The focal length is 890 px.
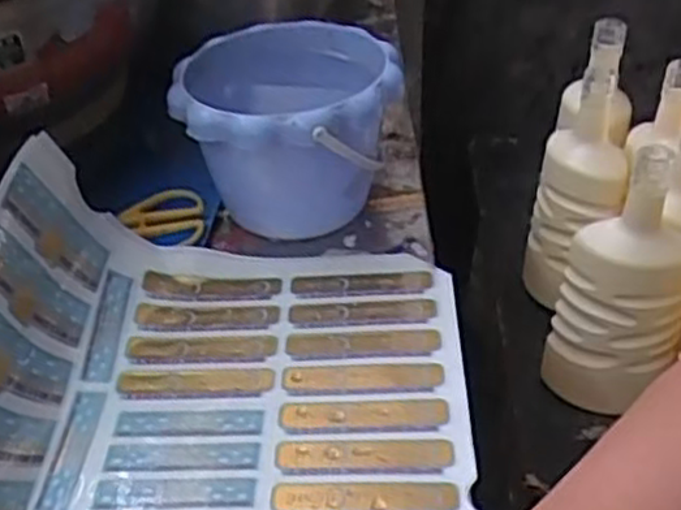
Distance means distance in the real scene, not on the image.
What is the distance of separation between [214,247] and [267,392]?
142 millimetres

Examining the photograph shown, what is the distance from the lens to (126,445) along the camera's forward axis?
1.605 ft

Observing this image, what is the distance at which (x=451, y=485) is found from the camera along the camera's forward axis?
1.504 feet

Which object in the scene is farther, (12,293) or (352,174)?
(352,174)

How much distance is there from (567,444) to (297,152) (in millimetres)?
433

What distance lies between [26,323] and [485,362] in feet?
3.054

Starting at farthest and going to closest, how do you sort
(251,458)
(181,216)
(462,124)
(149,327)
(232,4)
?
1. (462,124)
2. (232,4)
3. (181,216)
4. (149,327)
5. (251,458)

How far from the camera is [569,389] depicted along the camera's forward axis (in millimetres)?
850

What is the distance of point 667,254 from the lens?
734 millimetres

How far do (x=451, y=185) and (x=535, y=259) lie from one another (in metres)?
0.398

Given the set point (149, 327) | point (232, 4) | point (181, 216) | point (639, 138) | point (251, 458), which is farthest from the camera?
point (639, 138)

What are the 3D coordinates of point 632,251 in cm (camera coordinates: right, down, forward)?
(23.7, -0.3, 73.4)

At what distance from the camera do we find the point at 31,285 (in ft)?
1.700

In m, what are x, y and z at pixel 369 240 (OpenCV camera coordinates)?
(0.020, -0.011, 0.630)

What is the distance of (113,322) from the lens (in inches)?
22.16

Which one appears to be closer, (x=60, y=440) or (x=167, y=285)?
(x=60, y=440)

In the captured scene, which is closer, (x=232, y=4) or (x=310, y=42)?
(x=310, y=42)

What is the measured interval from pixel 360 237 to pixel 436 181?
72.5 centimetres

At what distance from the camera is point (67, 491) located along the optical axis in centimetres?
46.5

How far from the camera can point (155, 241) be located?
0.633 m

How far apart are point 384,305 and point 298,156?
0.110 m

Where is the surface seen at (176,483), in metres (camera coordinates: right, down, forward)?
(-0.087, 0.121, 0.468)

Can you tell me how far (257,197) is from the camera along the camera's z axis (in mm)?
617
